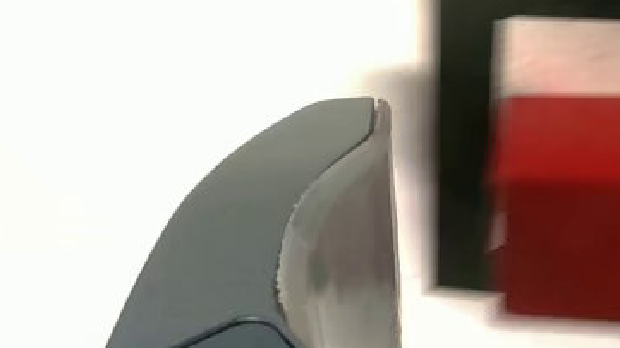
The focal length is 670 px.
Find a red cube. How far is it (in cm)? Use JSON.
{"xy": [591, 172], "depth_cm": 13.5}
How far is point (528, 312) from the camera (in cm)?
15.3
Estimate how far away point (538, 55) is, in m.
0.163
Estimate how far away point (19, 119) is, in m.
0.208
